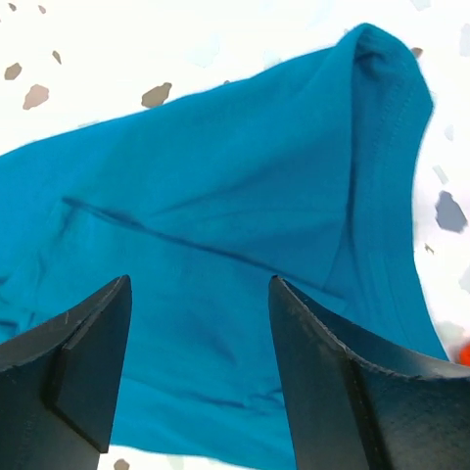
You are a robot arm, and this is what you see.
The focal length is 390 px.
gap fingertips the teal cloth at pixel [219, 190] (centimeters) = 7.9
